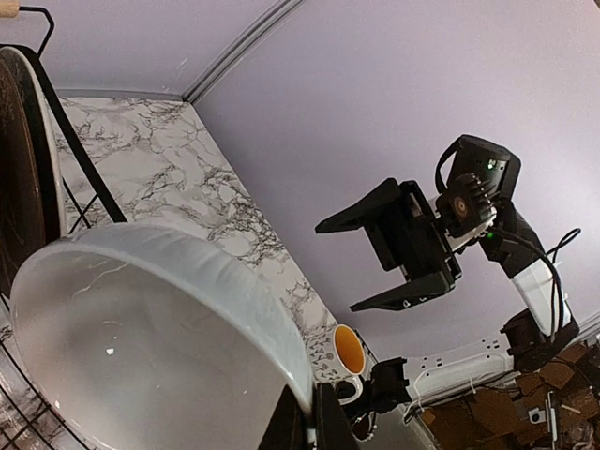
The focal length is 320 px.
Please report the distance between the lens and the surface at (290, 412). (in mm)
72

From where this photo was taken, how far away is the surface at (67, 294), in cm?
10.1

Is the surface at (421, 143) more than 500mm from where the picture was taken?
Yes

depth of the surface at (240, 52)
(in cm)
65.6

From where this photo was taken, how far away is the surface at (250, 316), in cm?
7.0

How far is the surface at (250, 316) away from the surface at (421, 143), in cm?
61.3

